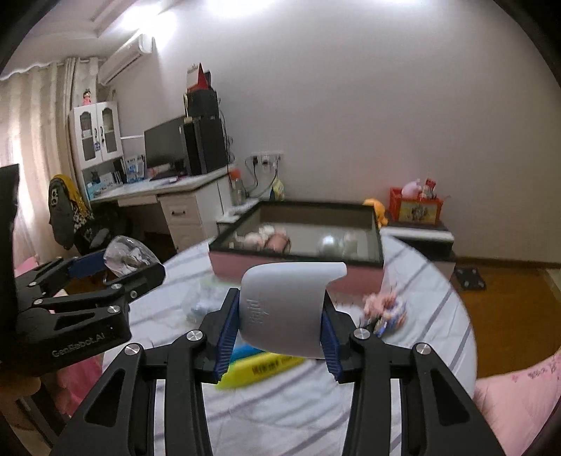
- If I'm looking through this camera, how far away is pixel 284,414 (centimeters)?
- Approx. 15.4 centimeters.
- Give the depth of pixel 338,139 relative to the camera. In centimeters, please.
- Approx. 123.4 centimeters.
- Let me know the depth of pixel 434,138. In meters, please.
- Approx. 1.002 meters.
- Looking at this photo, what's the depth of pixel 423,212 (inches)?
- Approx. 42.2 inches.
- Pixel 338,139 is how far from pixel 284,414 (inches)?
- Approx. 55.4 inches.
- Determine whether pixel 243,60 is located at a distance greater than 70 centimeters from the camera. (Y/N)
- Y.
